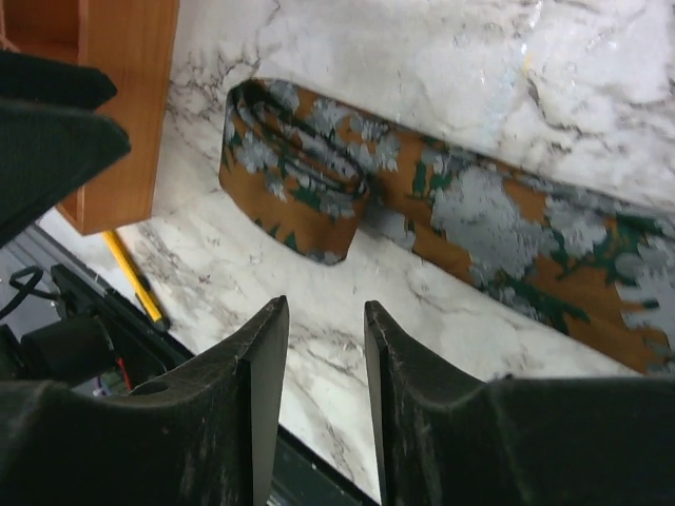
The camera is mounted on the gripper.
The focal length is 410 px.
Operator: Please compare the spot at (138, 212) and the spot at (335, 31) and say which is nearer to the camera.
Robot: spot at (335, 31)
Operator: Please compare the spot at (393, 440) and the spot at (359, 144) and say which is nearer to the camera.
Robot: spot at (393, 440)
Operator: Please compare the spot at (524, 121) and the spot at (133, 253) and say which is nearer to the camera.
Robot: spot at (524, 121)
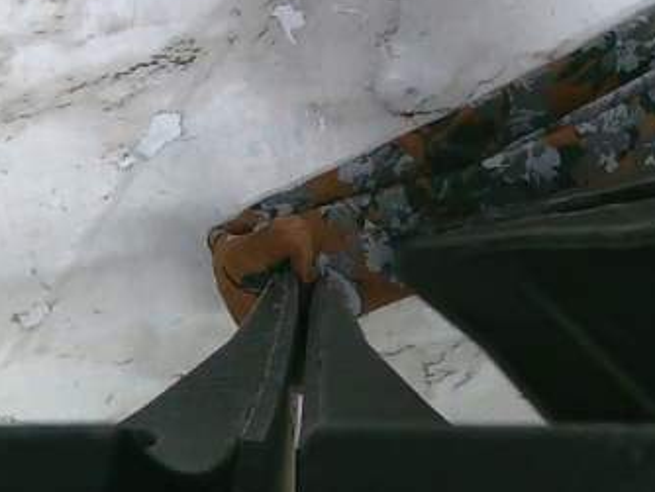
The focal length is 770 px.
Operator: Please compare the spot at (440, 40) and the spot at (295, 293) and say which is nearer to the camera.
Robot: spot at (295, 293)
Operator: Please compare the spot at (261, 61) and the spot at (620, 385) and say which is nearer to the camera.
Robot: spot at (620, 385)
